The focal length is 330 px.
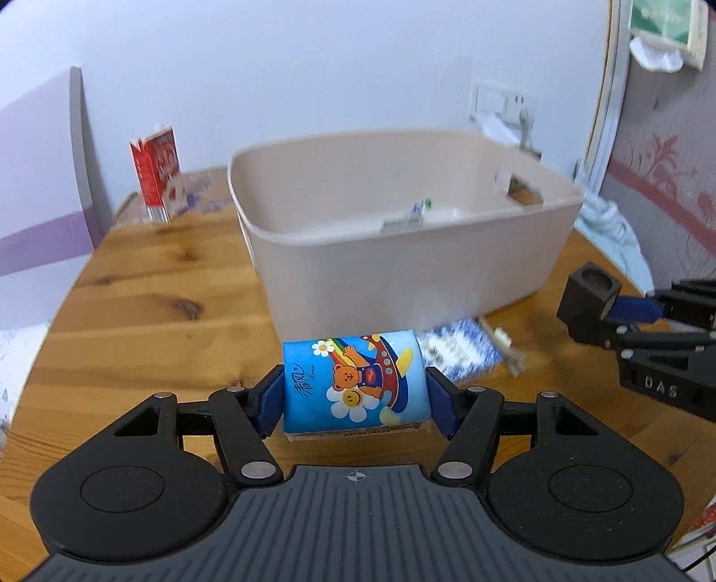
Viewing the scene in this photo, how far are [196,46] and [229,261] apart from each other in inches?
17.35

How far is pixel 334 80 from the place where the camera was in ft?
1.74

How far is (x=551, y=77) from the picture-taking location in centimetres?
55.9

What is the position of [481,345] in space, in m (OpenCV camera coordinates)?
(0.095, 0.039, 0.243)

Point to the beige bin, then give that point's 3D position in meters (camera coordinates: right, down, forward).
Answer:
(403, 269), at (0.027, -0.015, 0.194)

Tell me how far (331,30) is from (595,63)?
2.177 ft

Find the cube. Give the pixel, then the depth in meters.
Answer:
(591, 291), 0.180 meters

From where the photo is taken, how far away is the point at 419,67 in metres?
0.53

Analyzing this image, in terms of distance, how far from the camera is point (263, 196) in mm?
330

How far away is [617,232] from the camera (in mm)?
558

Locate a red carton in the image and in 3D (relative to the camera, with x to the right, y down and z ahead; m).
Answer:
(157, 175), at (-0.275, -0.163, 0.378)

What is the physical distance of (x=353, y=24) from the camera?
45.8 cm

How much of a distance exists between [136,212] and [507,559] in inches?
23.73

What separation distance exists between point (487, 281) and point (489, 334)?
5.3cm

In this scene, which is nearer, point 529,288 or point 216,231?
point 529,288

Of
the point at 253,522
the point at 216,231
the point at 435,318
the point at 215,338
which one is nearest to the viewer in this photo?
the point at 253,522

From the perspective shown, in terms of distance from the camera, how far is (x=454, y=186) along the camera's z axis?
41.0cm

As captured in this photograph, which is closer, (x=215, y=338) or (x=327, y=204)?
(x=215, y=338)

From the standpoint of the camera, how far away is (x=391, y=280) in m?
0.20

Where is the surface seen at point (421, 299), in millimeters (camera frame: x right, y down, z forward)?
(43, 3, 222)
